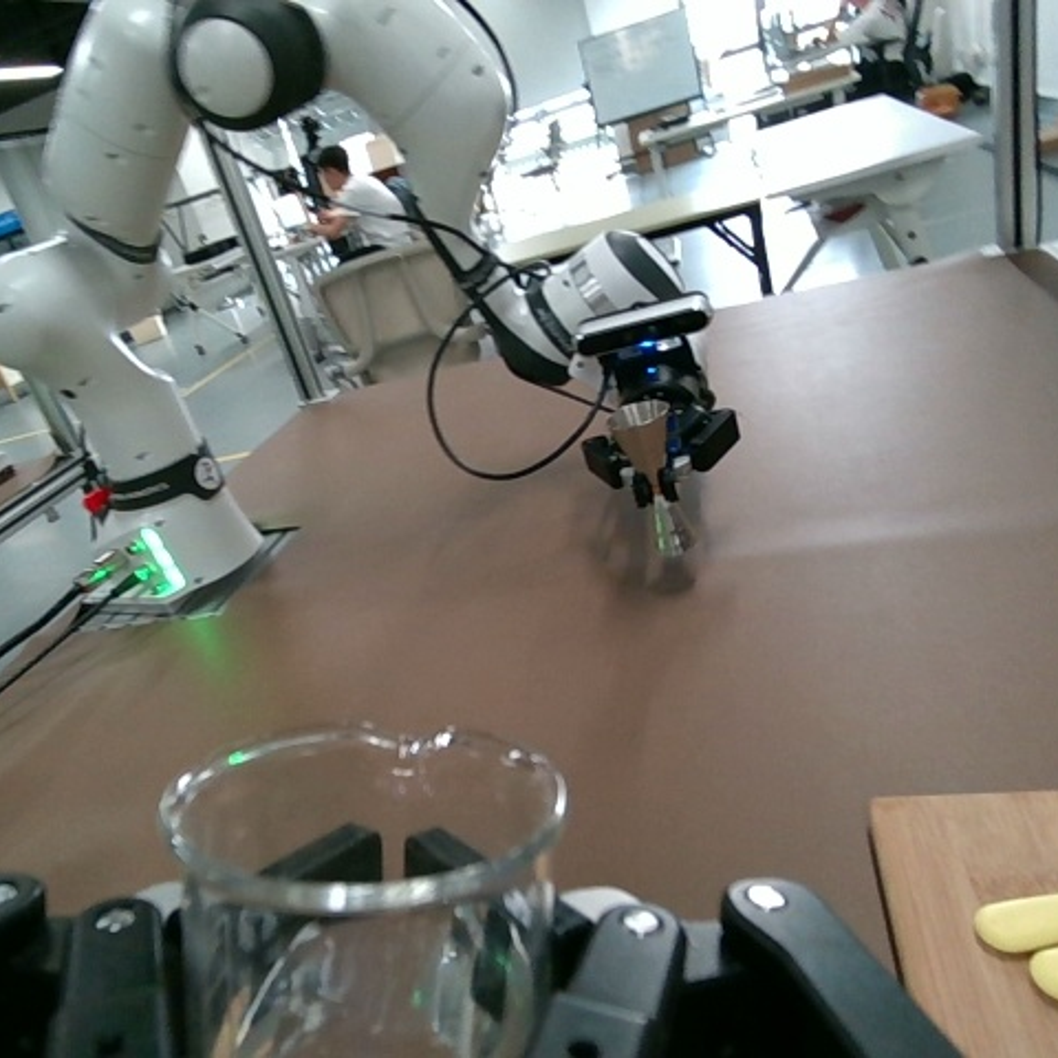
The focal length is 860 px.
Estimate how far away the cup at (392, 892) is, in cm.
11.0
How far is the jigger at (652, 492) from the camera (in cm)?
72.3
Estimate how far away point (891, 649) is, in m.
0.557
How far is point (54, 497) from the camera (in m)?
1.762
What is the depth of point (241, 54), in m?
0.688
